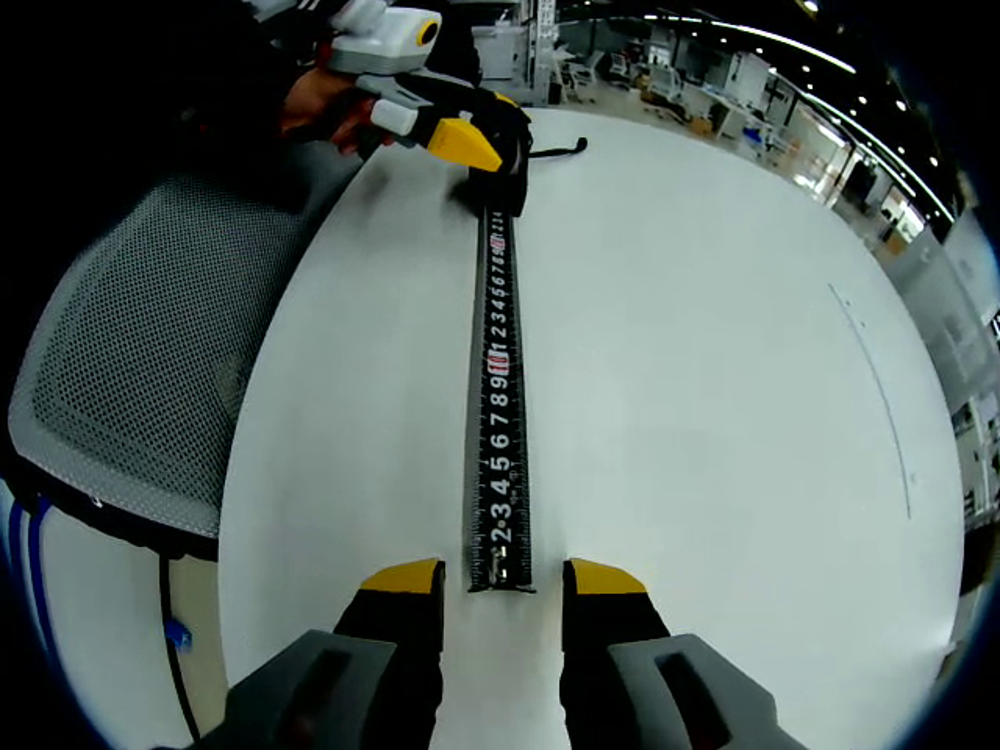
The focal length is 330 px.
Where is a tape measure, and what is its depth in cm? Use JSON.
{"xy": [502, 511], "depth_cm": 13.1}
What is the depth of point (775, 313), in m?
0.19
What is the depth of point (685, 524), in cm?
13.4
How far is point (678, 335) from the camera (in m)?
0.19
